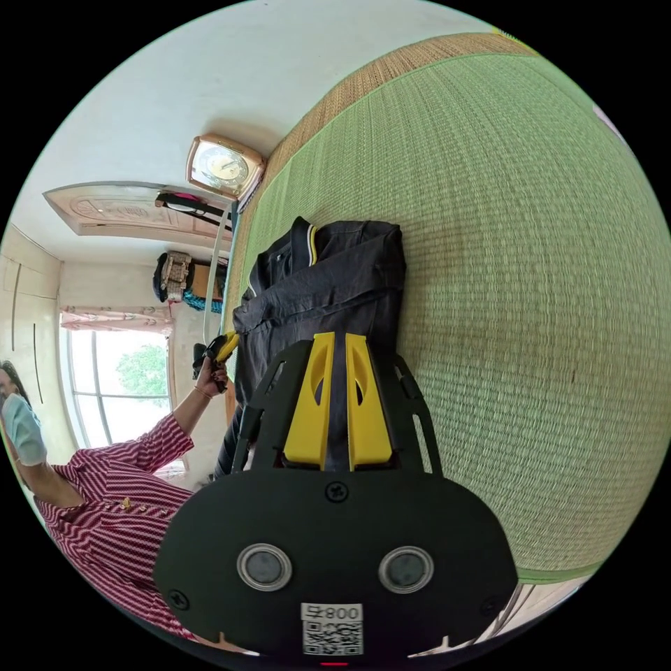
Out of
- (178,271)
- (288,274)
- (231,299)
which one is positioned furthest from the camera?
(178,271)

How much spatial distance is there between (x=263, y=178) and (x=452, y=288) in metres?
1.245

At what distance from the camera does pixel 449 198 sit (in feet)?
0.632

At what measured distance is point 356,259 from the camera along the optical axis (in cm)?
25.8

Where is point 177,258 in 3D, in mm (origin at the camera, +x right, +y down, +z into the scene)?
(-2399, -1247, 2163)

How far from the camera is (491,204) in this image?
153mm

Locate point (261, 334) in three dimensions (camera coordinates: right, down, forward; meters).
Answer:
(-0.236, -0.025, 0.572)

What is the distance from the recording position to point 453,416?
0.616 ft

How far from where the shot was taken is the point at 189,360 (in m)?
3.288

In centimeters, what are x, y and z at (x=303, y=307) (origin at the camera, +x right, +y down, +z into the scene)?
(-7.3, -7.2, 39.9)

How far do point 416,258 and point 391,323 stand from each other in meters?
0.094

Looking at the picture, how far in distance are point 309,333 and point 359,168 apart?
0.366 m

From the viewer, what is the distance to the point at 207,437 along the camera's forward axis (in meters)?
3.453

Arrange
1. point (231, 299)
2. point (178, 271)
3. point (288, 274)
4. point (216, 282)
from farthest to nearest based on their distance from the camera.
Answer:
1. point (216, 282)
2. point (178, 271)
3. point (231, 299)
4. point (288, 274)

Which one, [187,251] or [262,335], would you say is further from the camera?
[187,251]

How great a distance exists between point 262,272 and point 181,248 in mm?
2761

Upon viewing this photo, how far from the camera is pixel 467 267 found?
0.608 ft

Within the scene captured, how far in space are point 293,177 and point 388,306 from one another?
662 millimetres

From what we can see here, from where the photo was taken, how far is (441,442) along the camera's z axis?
19.3 centimetres

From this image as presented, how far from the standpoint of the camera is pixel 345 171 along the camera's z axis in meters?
0.346

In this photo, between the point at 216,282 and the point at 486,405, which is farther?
the point at 216,282

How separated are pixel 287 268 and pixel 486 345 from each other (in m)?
0.498

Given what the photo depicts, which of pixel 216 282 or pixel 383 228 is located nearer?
pixel 383 228
